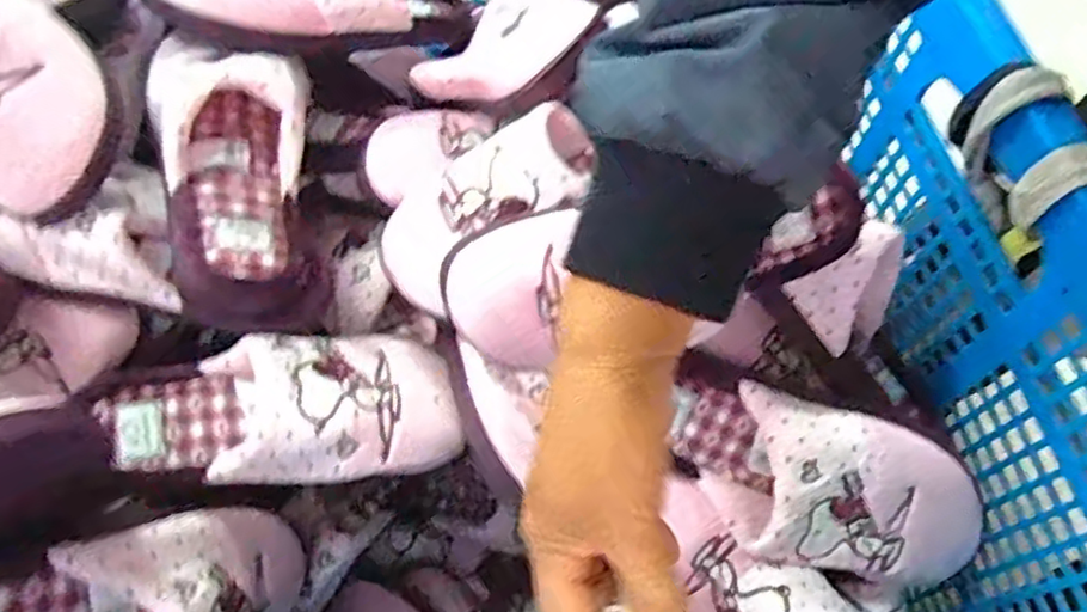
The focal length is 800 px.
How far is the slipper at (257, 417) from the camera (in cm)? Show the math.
Opposite edges: (93, 407), (457, 407)
True size parallel to the image plane ~ 22.2 cm
Apparent size = 457 - 93 = 364 px
Distance from the camera = focal length * true size / apparent size = 800 * 22.2 / 364 = 48.8 cm
